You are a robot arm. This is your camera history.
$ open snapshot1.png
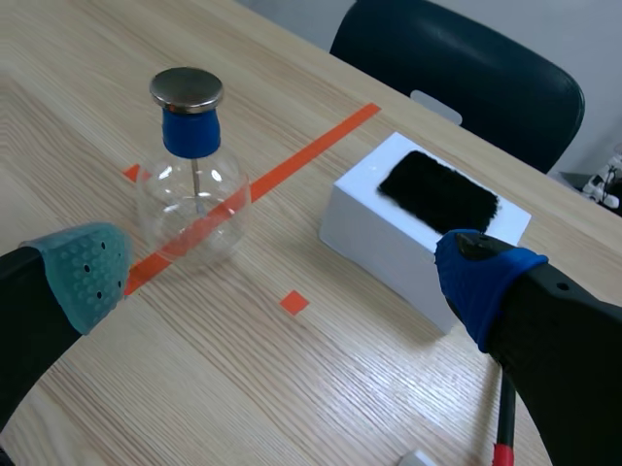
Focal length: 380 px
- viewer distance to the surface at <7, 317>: 7.6 cm
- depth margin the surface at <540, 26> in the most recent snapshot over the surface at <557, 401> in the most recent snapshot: 110.4 cm
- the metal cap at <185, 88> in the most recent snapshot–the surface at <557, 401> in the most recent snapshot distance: 25.2 cm
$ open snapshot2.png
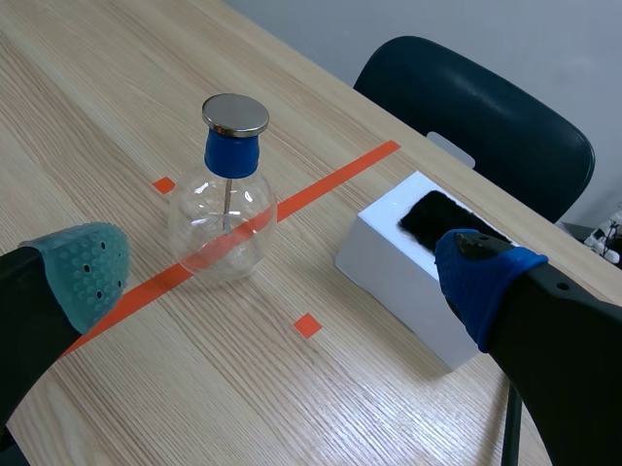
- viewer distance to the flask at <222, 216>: 29.6 cm
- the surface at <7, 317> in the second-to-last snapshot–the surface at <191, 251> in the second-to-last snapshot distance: 24.2 cm
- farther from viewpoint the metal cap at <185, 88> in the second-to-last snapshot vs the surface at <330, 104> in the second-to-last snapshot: the surface at <330, 104> in the second-to-last snapshot
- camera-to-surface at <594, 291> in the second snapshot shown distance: 47.9 cm
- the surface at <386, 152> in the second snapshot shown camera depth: 56.0 cm
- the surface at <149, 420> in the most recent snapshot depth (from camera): 27.0 cm
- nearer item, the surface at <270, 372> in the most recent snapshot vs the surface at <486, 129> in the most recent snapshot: the surface at <270, 372> in the most recent snapshot
